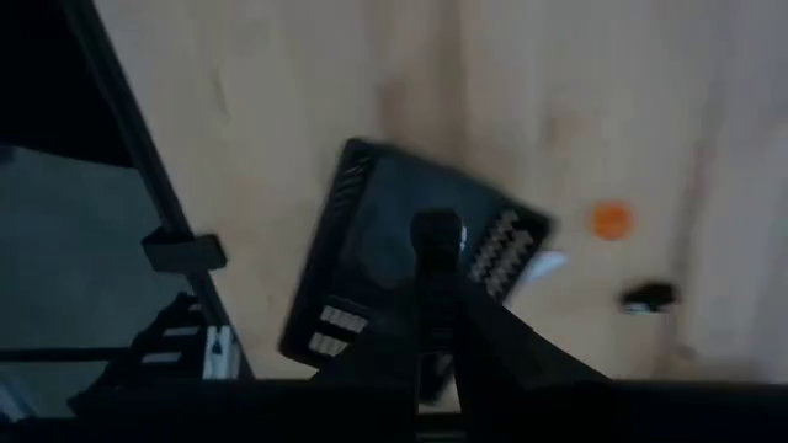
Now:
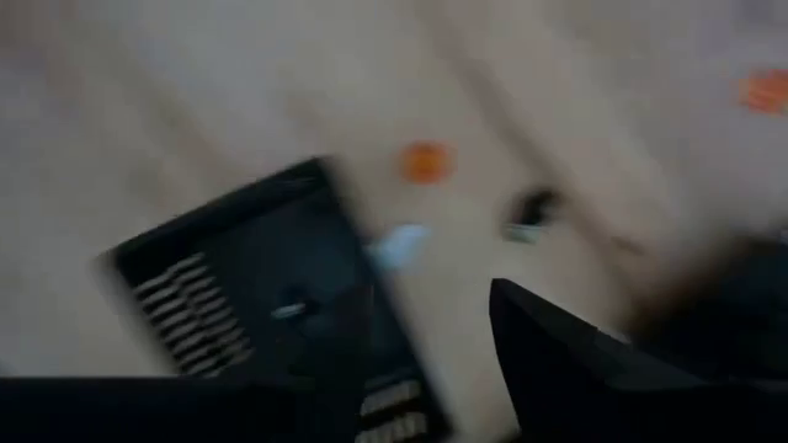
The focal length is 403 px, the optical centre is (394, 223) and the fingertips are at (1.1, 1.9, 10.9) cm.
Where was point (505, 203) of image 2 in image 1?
[635, 280]
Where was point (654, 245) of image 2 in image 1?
[703, 359]
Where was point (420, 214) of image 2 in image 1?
[573, 251]
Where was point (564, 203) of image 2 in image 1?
[672, 303]
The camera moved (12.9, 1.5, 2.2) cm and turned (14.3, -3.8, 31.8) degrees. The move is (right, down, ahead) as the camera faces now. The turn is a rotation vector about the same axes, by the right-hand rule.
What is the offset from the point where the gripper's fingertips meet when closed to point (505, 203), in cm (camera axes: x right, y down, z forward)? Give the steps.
In image 1: (635, 280)
Lens distortion: small
With the camera's turn undone = (635, 280) rotated by (-14.3, 3.8, -31.8) degrees = (700, 230)
Disparity in x = 700 − 505 = 195 px
Pixels from centre = 700 − 394 = 306 px
Depth = (focal length × move right − pixels from centre × move ahead) ÷ disparity = (403 × 12.9 − 306 × 2.2) ÷ 195 = (5198.7 − 673.2) ÷ 195 = 4525.5 ÷ 195 = 23.2 cm
Right of the camera = (x − centre x) × depth ÷ focal length = (505 − 394) × 23.2 ÷ 403 = 6.4 cm
Down from the camera = (y − centre y) × depth ÷ focal length = (203 − 223) × 23.2 ÷ 403 = -1.2 cm
From the fingertips = (right, down, depth) − fingertips = (6.4, -1.2, 23.2) − (1.1, 1.9, 10.9) = (5.3, -3.1, 12.3) cm
Between the fingers? no
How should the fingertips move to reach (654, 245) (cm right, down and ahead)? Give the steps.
In image 1: (703, 359)
Lens distortion: small
With the camera's turn undone = (703, 359) rotated by (-14.3, 3.8, -31.8) degrees = (827, 263)
Disparity in x = 827 − 654 = 173 px
Pixels from centre = 827 − 394 = 433 px
Depth = (focal length × move right − pixels from centre × move ahead) ÷ disparity = (403 × 12.9 − 433 × 2.2) ÷ 173 = (5198.7 − 952.6) ÷ 173 = 4246.1 ÷ 173 = 24.5 cm
Right of the camera = (x − centre x) × depth ÷ focal length = (654 − 394) × 24.5 ÷ 403 = 15.8 cm
Down from the camera = (y − centre y) × depth ÷ focal length = (245 − 223) × 24.5 ÷ 403 = 1.3 cm
From the fingertips = (right, down, depth) − fingertips = (15.8, 1.3, 24.5) − (1.1, 1.9, 10.9) = (14.7, -0.6, 13.6) cm
Between the fingers? no
